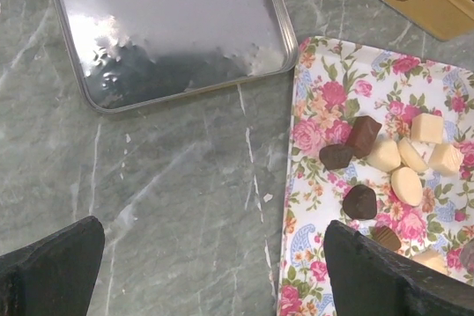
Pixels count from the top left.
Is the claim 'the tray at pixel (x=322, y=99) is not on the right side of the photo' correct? no
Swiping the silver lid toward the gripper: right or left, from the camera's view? right
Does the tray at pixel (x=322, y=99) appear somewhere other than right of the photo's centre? no
